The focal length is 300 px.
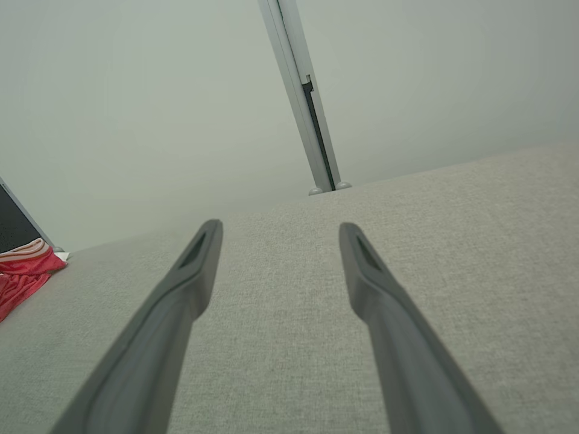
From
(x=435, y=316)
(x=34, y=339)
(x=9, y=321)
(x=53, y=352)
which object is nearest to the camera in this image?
(x=435, y=316)

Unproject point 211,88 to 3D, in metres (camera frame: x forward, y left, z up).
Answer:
(0.656, 0.175, 0.292)

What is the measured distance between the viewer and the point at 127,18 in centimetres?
60.7

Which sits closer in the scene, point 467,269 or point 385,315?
point 385,315

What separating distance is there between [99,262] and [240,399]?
0.400 m

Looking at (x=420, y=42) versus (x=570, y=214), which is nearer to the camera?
(x=570, y=214)

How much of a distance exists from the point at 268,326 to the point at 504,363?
0.517 ft

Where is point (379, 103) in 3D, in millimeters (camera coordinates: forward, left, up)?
(618, -188, 239)

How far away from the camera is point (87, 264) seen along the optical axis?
0.488 m

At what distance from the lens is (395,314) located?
0.072m

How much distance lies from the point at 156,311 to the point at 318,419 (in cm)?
15.1

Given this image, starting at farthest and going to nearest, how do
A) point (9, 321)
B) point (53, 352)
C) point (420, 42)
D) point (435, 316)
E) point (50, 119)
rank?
1. point (50, 119)
2. point (420, 42)
3. point (9, 321)
4. point (53, 352)
5. point (435, 316)

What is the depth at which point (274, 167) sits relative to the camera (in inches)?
28.93

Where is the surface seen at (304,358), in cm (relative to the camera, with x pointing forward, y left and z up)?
(20.7, -1.0, -9.9)

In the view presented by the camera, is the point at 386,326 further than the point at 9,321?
No

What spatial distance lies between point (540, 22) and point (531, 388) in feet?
2.094

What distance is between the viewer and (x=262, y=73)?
62.4 cm

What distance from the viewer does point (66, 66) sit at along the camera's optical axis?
0.682 metres

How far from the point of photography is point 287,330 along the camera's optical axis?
0.230 metres

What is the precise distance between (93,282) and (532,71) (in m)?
0.834

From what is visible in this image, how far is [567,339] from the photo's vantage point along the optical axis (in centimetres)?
16.7

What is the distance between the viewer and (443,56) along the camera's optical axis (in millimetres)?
552

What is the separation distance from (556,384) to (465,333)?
0.049 meters
